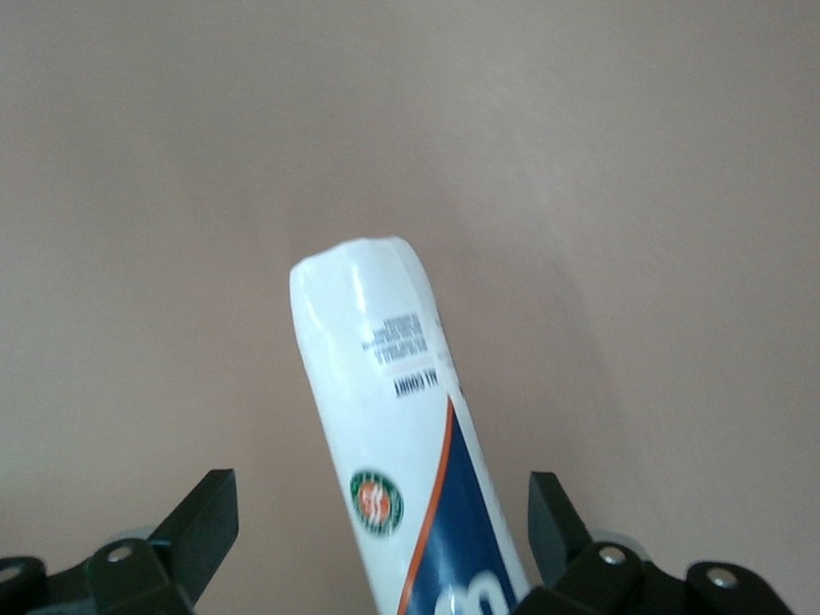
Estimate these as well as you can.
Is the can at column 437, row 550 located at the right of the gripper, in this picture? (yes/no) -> Yes
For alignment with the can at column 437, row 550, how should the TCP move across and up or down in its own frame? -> Right by 0.8 inches, then down by 1.8 inches
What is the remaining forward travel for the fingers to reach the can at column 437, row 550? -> 1.9 inches
